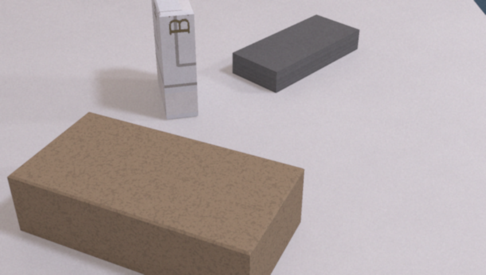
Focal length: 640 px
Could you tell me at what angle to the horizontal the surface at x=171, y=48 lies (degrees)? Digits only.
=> 90
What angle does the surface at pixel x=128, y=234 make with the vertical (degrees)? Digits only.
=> 0
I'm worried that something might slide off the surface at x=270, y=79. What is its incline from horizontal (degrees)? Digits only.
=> 90
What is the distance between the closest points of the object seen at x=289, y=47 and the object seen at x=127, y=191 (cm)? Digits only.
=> 9
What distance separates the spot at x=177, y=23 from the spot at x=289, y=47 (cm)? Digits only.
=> 9
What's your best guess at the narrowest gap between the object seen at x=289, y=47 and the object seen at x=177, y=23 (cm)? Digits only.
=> 3
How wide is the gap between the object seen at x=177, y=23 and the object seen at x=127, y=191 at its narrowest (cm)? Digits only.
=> 5
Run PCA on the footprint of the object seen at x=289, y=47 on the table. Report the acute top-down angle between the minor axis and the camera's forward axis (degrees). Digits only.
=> 46
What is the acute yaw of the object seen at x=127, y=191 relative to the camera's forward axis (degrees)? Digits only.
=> 66
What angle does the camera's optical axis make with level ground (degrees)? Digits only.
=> 34
